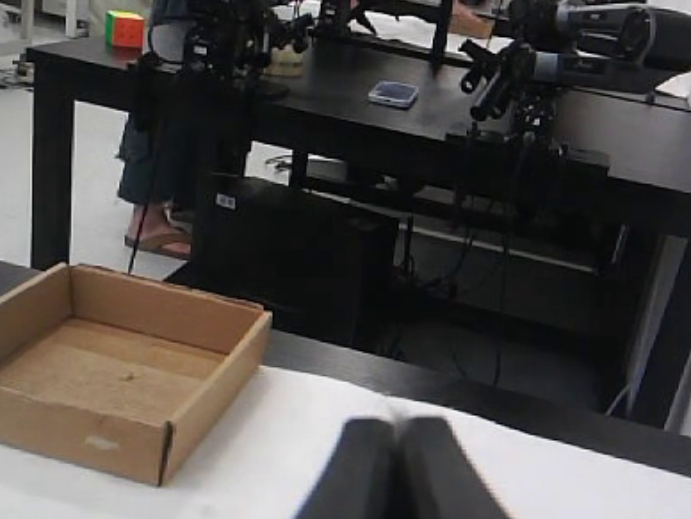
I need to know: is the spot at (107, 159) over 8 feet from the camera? Yes.
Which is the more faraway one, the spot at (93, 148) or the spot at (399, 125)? The spot at (93, 148).
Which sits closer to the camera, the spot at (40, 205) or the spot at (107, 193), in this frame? The spot at (40, 205).
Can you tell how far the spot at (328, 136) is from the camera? About 4.6 feet.
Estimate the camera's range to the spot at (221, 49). About 4.6 feet.
